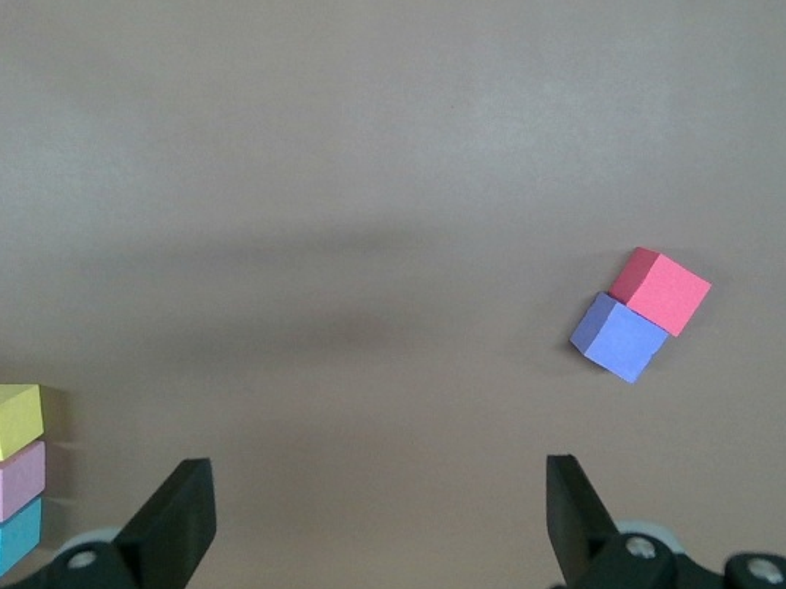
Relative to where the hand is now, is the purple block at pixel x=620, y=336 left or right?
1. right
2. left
1
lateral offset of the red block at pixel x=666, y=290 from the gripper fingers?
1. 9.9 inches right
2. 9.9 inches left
1
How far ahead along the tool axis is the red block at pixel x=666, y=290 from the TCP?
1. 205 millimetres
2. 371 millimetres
2
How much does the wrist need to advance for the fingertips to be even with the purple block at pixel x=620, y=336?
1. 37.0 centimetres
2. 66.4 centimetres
1
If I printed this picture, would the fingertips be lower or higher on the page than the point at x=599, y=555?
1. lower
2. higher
2
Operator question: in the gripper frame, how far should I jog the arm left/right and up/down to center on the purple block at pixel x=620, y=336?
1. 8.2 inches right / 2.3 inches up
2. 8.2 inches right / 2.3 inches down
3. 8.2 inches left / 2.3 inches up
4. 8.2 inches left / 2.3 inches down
2
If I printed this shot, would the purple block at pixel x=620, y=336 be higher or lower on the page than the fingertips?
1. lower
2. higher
2
